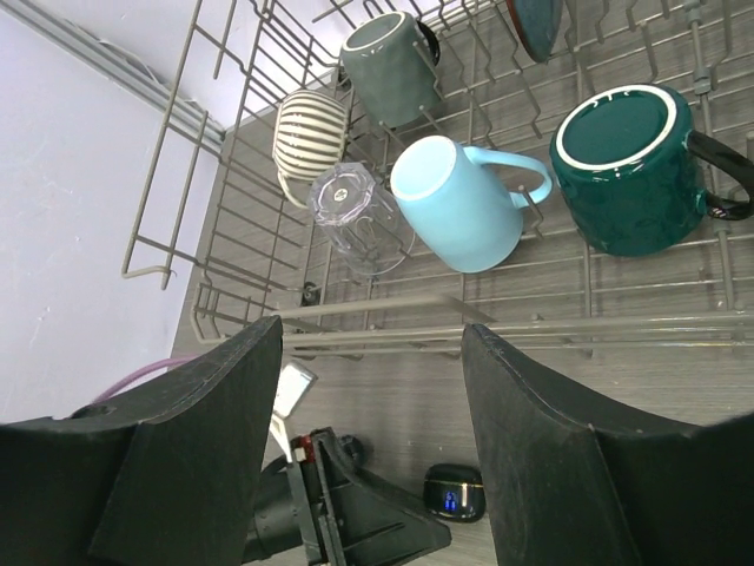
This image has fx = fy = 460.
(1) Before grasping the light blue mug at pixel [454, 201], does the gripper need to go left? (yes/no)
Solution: no
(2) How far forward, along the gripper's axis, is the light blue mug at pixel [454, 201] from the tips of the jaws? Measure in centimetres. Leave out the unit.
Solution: 17.9
